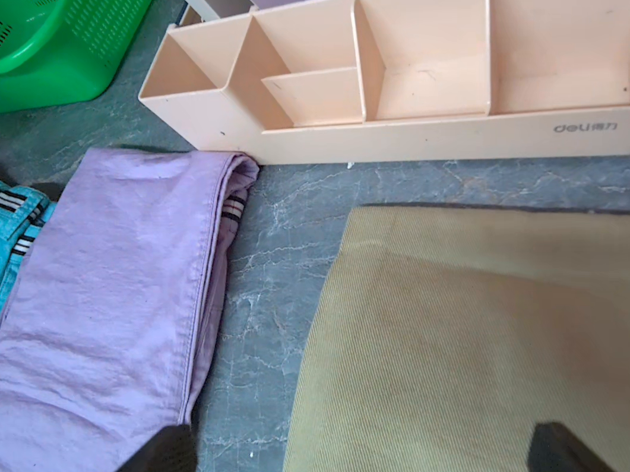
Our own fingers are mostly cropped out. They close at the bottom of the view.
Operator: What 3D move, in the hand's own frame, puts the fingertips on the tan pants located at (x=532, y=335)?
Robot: 9.2 cm right / 5.5 cm down / 10.4 cm forward
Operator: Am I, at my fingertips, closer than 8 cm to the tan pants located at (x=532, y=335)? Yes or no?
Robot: no
